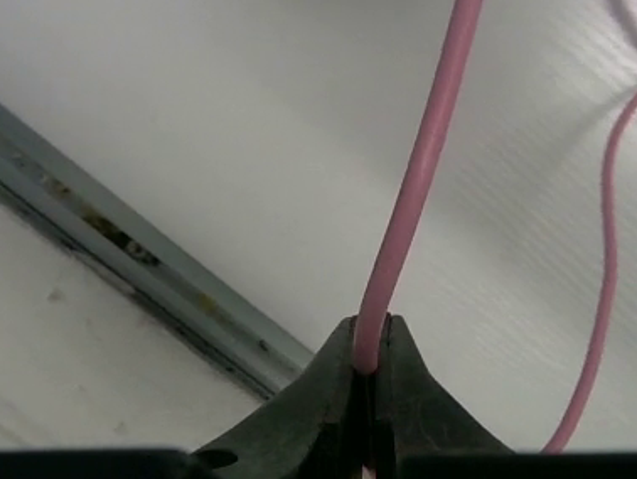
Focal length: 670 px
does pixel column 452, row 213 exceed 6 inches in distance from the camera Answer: yes
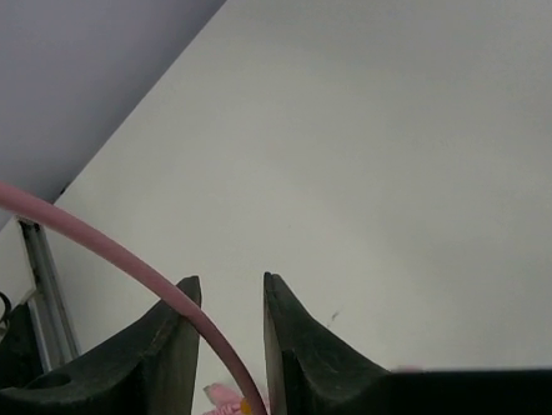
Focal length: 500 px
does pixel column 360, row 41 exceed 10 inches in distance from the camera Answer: yes
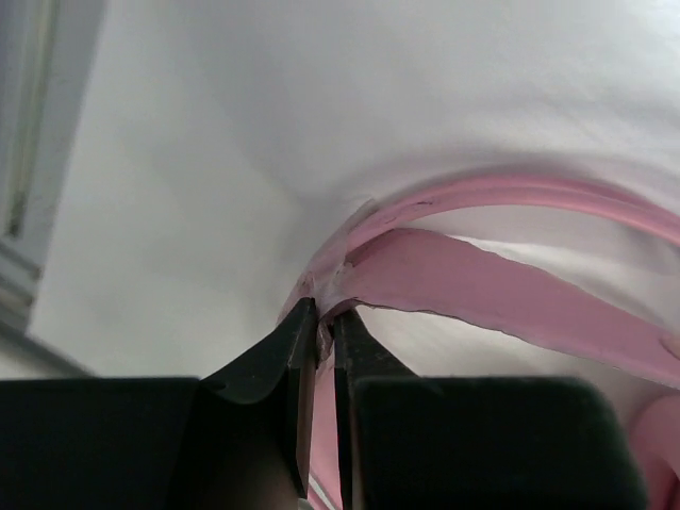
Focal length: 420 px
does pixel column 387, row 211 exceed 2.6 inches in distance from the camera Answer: yes
